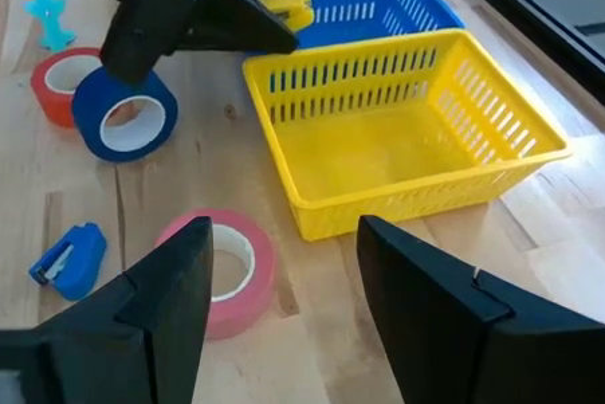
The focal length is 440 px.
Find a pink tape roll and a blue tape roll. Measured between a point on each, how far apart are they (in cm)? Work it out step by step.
Pink tape roll: pixel (239, 306), depth ≈ 20.2 cm
Blue tape roll: pixel (117, 142), depth ≈ 27.8 cm
Offset across the image ≈ 11.3 cm
Depth offset = 27.8 - 20.2 = 7.6 cm
Total distance = √(offset across the image² + depth offset²) = √(11.3² + 7.6²) = 13.6 cm
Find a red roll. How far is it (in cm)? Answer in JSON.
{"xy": [63, 69], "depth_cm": 31.9}
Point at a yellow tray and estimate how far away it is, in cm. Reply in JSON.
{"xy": [407, 133], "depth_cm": 30.5}
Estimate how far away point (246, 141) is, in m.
0.30
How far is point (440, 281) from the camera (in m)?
0.07
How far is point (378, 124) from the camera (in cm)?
31.0
